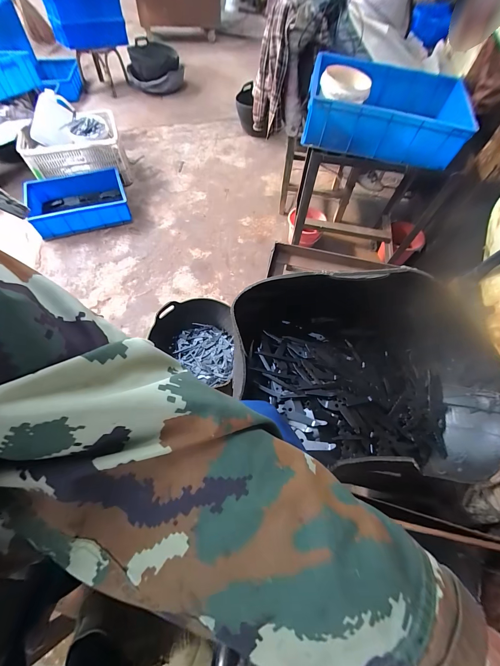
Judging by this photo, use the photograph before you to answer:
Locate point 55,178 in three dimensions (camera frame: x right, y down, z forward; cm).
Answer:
(-131.5, -104.7, 183.7)

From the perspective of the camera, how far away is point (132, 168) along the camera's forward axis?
208.7 centimetres

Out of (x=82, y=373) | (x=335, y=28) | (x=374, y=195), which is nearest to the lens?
(x=82, y=373)

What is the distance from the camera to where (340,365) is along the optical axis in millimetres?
495

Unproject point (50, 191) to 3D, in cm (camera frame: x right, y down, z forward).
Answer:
(-136.1, -96.5, 185.4)

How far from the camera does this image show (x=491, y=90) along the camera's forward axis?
990mm

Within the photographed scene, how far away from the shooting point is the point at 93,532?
162 mm

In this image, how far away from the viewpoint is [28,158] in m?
1.769

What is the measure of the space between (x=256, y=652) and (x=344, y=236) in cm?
164.3

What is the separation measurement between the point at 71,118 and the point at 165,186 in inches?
26.16

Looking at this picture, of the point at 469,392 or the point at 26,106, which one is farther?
the point at 26,106

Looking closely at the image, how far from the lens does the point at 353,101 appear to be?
2.806 ft

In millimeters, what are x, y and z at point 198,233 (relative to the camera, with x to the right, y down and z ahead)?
(-326, -630, 1714)

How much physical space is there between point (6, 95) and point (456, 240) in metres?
2.765

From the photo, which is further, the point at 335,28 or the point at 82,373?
the point at 335,28

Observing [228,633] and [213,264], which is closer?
[228,633]

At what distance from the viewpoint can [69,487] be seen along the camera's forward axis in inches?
5.38

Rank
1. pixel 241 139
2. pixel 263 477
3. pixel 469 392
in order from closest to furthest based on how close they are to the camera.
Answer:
pixel 263 477, pixel 469 392, pixel 241 139

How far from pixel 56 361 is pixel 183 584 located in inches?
5.40

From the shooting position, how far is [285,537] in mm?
149

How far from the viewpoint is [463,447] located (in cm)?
44.7

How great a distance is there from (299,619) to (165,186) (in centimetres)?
233.2
